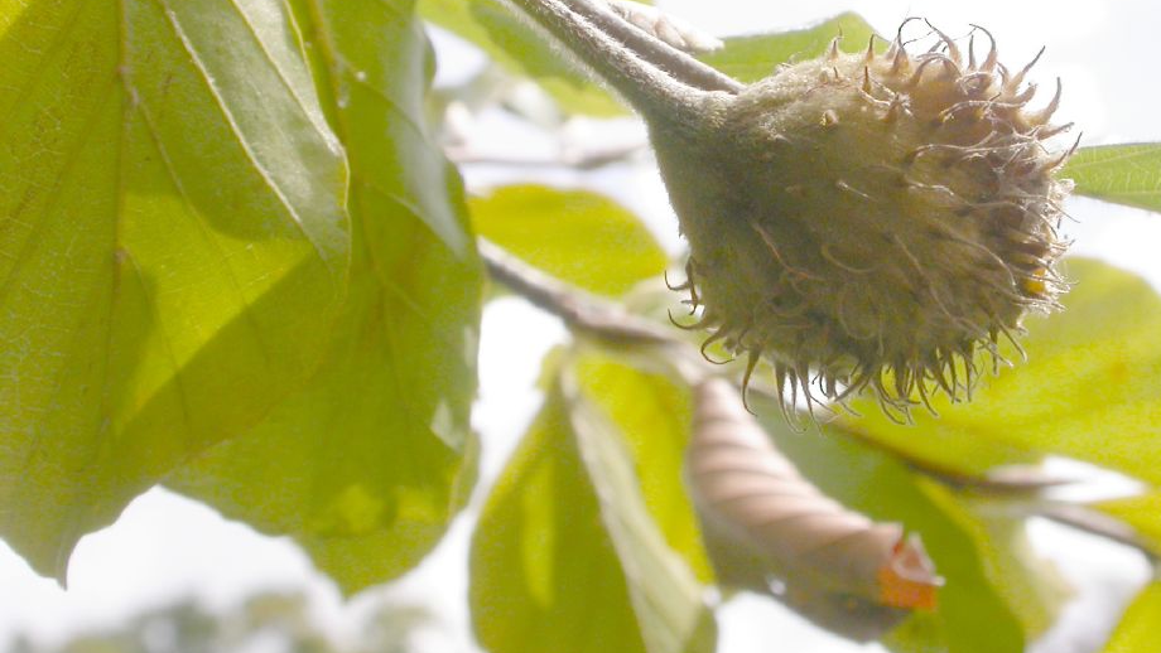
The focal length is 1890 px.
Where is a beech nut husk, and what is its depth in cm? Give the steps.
Location: (872, 222)
Edge pixels: (688, 264), (1066, 182)
Size in pixels = √((1066 - 688)² + (264 - 182)²) = 387 px
True size ≈ 2.3 cm
Depth = focal length · true size / size in pixels = 1890 · 2.3 / 387 = 11.2 cm
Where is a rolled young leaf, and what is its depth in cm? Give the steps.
Location: (795, 530)
Edge pixels: (692, 436), (901, 618)
Size in pixels = √((901 - 692)² + (618 - 436)²) = 277 px
True size ≈ 2.0 cm
Depth = focal length · true size / size in pixels = 1890 · 2.0 / 277 = 13.6 cm
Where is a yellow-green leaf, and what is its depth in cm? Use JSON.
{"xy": [403, 232], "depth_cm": 13.1}
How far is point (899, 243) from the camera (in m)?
0.109
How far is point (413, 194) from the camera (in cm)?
13.1
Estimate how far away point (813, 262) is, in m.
0.109
